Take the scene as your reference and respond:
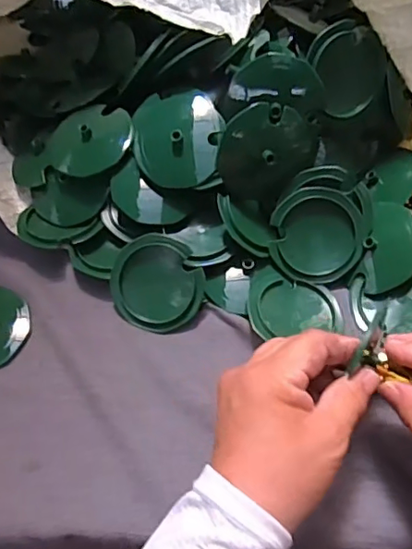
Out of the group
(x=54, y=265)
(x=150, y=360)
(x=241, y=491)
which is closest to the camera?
(x=241, y=491)

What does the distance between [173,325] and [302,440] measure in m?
0.188

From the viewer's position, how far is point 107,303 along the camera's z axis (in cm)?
45.9

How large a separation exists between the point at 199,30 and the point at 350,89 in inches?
5.61

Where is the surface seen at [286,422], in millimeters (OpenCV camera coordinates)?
(41, 75, 270)

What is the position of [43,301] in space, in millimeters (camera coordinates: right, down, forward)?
(-136, 23, 458)

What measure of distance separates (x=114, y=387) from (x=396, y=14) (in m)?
0.374

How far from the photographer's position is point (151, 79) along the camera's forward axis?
18.72 inches

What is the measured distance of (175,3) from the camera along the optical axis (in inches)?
19.94

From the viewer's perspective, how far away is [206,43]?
476 mm

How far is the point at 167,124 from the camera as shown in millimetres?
483

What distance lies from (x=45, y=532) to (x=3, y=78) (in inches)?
18.14

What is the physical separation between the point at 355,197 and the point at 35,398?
29.7 cm

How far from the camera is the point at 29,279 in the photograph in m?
0.474

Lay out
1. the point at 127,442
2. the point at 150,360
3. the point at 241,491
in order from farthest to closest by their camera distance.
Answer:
the point at 150,360 > the point at 127,442 > the point at 241,491

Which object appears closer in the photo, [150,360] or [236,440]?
[236,440]

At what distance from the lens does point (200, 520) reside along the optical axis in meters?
0.265

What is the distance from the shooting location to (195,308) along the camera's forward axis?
433 mm

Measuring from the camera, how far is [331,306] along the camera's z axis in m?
0.432

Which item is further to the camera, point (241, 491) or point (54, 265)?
point (54, 265)

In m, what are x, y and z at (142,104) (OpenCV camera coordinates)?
(-0.055, -0.147, 0.475)

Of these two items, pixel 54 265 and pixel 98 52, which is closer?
pixel 54 265

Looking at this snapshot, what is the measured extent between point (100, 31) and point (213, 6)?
0.420 ft
